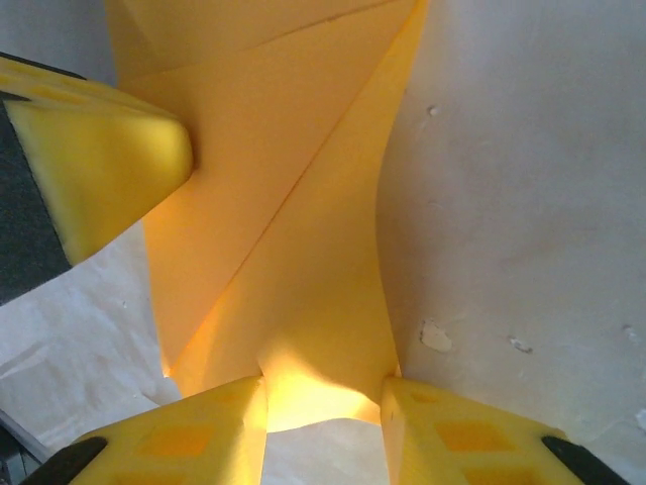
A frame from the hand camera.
| Euclidean distance the folded sheet seen at (293, 253) to point (501, 407) | 5.6 cm |
| distance camera to the folded sheet seen at (293, 253) | 9.8 cm |
| depth at point (40, 157) | 7.6 cm |
